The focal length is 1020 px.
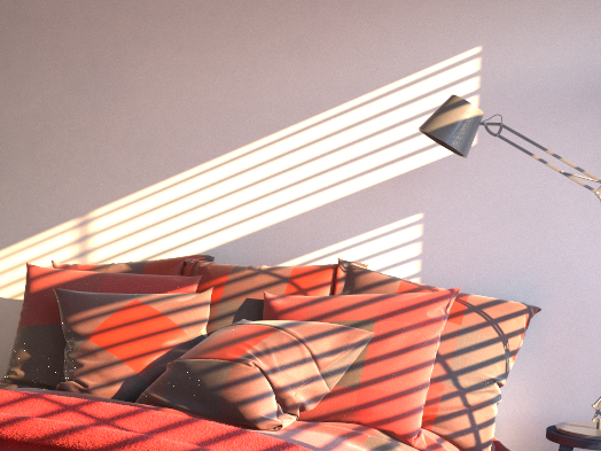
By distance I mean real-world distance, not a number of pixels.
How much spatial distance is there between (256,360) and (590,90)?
1669 millimetres

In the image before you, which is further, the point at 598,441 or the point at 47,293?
the point at 47,293

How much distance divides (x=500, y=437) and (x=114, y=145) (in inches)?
83.2

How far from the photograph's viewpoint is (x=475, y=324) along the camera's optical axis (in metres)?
3.71

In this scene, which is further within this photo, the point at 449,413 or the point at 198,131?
the point at 198,131

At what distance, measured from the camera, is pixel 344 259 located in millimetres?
4221

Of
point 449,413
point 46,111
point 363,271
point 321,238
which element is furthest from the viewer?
point 46,111

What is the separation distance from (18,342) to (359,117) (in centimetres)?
164

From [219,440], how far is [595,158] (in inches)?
79.6

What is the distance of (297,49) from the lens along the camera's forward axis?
4.31 meters

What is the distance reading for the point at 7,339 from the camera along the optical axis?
4793mm

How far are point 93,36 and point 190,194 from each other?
87 cm

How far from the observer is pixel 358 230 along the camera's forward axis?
4.20m

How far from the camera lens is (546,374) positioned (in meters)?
3.93

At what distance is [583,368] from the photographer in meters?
3.89

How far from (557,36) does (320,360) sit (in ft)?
5.18

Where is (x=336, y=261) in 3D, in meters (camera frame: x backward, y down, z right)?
(-4.23, 0.15, 0.15)

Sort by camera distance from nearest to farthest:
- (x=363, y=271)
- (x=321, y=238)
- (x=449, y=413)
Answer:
(x=449, y=413) → (x=363, y=271) → (x=321, y=238)

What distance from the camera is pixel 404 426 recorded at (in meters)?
3.26

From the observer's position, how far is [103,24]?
464 cm

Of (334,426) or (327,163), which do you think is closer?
(334,426)

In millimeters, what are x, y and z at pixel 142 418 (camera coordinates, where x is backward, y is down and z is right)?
(-2668, 515, -422)

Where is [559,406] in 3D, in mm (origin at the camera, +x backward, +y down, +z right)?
(-3913, 694, 985)
